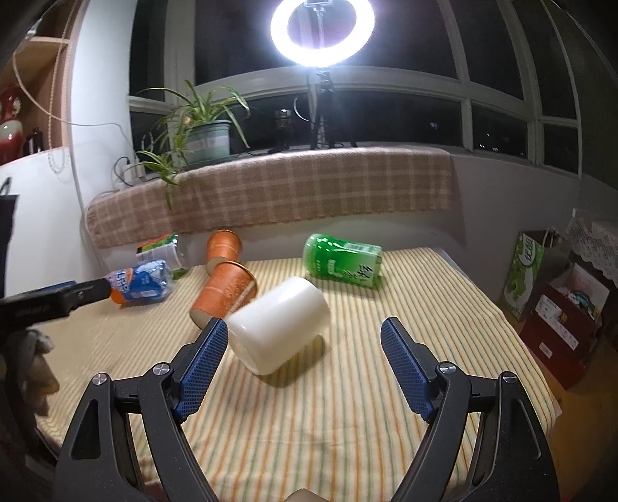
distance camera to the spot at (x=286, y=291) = 9.5 inches
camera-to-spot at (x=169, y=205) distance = 14.4 inches
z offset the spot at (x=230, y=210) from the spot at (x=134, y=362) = 9.0 inches
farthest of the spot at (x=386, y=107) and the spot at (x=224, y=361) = the spot at (x=386, y=107)
